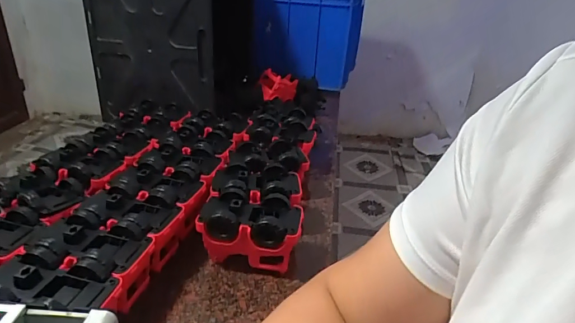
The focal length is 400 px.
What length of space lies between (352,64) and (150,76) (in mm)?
872

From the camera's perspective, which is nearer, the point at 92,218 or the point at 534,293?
the point at 534,293

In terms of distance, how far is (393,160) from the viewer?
2463 millimetres

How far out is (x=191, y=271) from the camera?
62.8 cm

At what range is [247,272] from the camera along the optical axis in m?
0.616

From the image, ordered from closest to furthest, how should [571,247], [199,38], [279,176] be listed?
[571,247] → [279,176] → [199,38]

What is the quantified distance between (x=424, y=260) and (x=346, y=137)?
7.683ft

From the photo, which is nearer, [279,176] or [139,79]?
[279,176]

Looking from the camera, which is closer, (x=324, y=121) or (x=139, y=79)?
(x=139, y=79)

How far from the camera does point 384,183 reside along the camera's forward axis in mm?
2261

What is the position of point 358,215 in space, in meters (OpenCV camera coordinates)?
(0.352, 0.269, 1.979)

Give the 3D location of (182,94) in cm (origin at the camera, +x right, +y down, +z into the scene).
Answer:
(-28.4, -18.2, 106.7)

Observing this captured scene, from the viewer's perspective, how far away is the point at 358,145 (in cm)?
261.5

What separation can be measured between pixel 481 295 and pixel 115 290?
1.286ft

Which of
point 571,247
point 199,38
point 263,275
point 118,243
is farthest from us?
point 199,38

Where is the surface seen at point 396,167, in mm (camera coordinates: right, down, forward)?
(646, 33, 2384)

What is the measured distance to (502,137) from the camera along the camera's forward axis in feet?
0.796

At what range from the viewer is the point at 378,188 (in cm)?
219.9

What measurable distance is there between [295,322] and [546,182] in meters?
0.190

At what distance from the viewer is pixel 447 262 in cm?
26.5

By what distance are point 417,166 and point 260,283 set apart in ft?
6.448

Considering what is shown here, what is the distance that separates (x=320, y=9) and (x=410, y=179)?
1300 millimetres

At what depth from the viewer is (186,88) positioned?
3.423 ft
